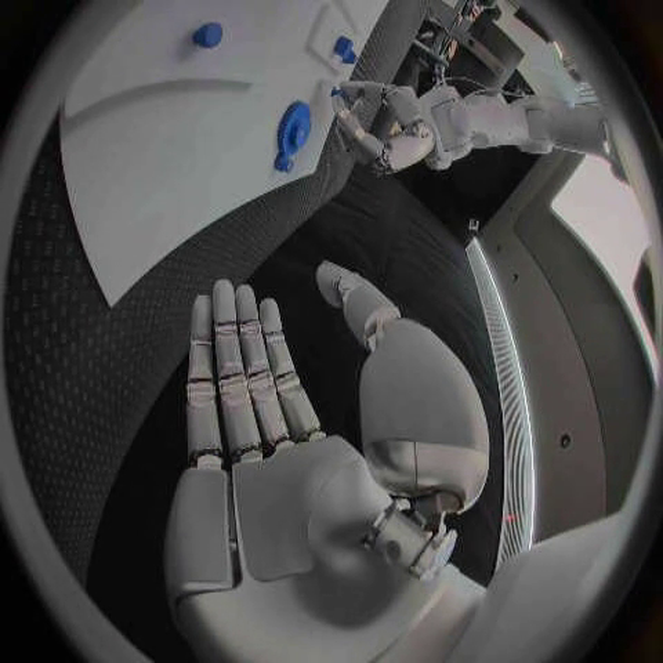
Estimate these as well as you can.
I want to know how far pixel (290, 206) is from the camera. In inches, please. 14.2 inches.
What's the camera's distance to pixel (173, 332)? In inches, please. 7.6 inches.
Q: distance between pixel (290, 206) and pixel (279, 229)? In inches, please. 1.9 inches.
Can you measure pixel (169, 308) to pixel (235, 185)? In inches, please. 5.4 inches.
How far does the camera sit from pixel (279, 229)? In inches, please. 14.8 inches.
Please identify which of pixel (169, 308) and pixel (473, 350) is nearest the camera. Pixel (169, 308).
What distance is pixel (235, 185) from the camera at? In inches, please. 6.6 inches.
